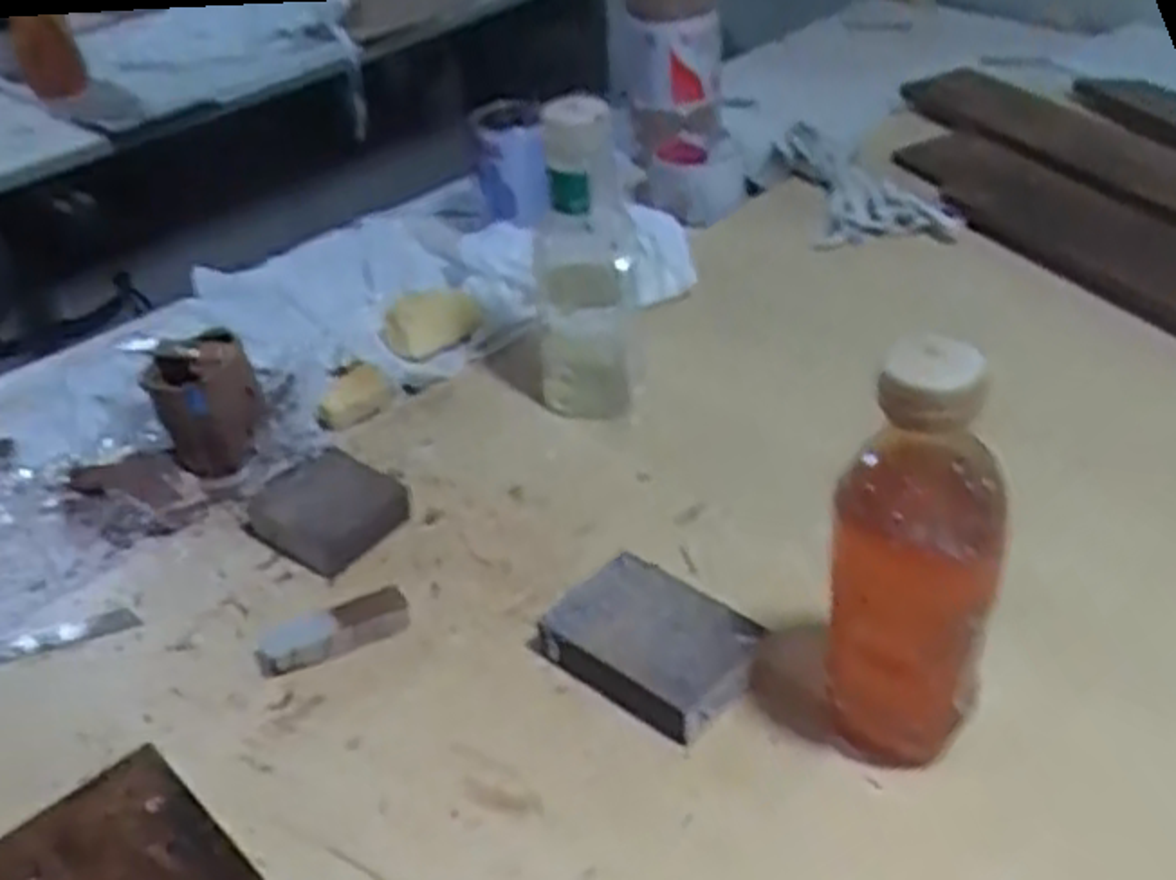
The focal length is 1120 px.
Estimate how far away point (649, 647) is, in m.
0.560
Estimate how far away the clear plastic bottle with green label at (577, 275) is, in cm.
71.6
